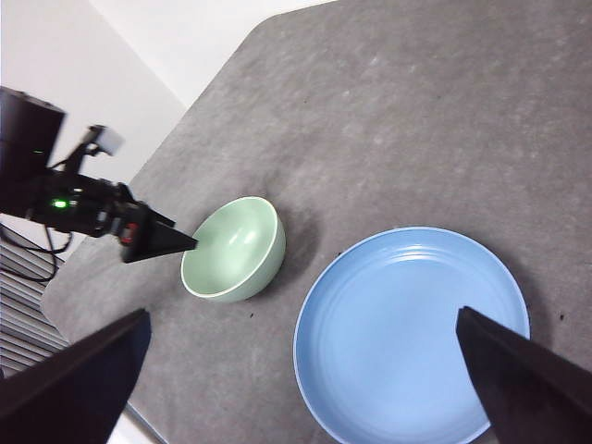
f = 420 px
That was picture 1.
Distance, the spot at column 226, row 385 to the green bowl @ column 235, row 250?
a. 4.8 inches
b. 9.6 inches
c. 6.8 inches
c. 6.8 inches

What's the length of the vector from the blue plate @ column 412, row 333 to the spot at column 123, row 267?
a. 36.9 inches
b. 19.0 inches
b. 19.0 inches

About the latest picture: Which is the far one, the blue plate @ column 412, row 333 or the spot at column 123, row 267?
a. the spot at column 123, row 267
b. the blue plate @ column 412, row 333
a. the spot at column 123, row 267

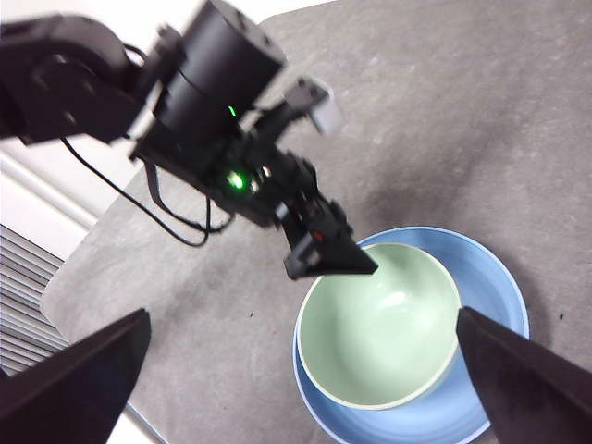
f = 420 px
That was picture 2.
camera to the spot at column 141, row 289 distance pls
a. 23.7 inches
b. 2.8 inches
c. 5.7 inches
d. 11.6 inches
a. 23.7 inches

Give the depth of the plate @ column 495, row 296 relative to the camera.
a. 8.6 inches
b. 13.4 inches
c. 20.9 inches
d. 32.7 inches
b. 13.4 inches

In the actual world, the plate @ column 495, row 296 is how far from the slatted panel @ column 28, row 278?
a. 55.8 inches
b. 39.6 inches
a. 55.8 inches

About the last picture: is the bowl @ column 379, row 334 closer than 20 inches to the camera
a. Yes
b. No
a. Yes

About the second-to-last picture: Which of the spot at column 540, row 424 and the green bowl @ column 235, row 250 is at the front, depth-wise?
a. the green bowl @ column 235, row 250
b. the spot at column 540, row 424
b. the spot at column 540, row 424

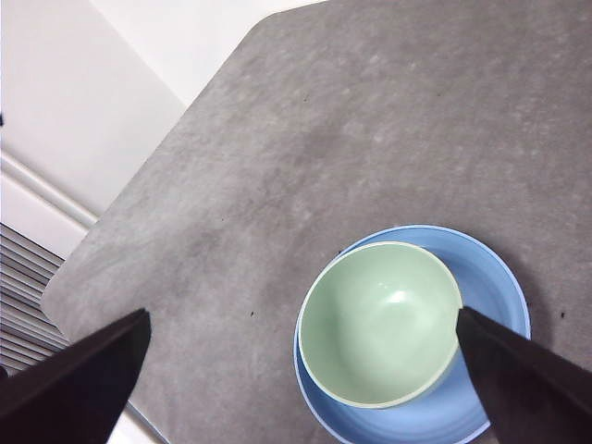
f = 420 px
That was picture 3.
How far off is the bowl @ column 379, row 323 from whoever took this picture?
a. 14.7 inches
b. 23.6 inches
a. 14.7 inches

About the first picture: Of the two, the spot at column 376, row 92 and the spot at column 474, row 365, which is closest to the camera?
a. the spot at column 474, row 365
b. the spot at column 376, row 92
a. the spot at column 474, row 365

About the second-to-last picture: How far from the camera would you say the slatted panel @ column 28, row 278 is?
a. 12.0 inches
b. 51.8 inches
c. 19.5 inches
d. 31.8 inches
b. 51.8 inches

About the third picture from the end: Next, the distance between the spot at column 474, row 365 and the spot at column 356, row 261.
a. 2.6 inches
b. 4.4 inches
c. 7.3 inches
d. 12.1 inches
d. 12.1 inches

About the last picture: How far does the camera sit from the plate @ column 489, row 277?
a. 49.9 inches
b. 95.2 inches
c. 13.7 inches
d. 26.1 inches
c. 13.7 inches

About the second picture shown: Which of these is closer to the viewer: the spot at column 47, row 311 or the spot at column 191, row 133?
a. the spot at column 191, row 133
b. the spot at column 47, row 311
a. the spot at column 191, row 133

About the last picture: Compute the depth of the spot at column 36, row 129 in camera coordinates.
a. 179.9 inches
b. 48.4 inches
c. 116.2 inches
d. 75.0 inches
b. 48.4 inches

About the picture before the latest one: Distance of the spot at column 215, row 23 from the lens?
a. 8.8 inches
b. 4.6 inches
a. 8.8 inches

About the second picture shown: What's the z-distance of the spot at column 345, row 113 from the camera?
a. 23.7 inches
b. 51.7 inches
a. 23.7 inches

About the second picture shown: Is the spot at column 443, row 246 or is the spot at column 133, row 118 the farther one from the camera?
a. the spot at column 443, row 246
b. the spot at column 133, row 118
a. the spot at column 443, row 246

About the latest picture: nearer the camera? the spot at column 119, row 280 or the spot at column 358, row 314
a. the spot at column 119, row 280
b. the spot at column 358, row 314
b. the spot at column 358, row 314

